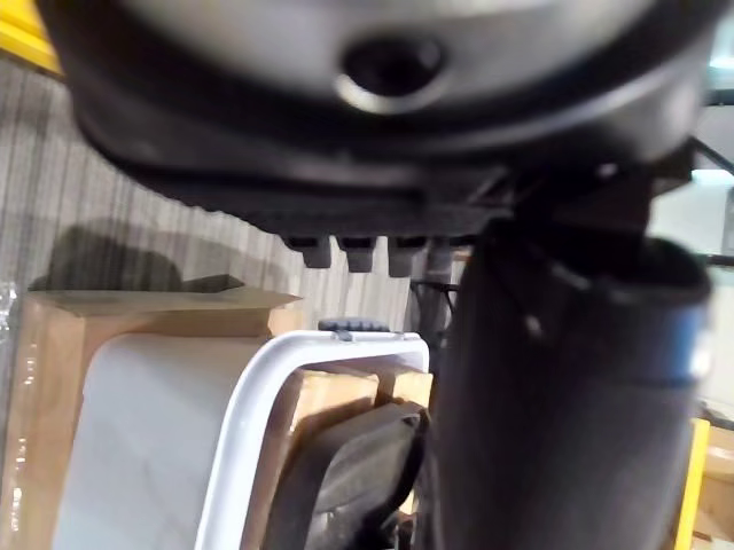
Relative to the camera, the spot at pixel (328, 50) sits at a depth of 5 centimeters.
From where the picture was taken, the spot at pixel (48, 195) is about 53 centimeters away.
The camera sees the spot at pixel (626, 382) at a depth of 5 centimeters.
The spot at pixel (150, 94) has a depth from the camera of 5 centimeters.
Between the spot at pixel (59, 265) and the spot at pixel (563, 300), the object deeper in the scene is the spot at pixel (59, 265).
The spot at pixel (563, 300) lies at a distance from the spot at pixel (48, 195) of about 74 centimeters.
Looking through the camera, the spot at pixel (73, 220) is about 56 centimeters away.
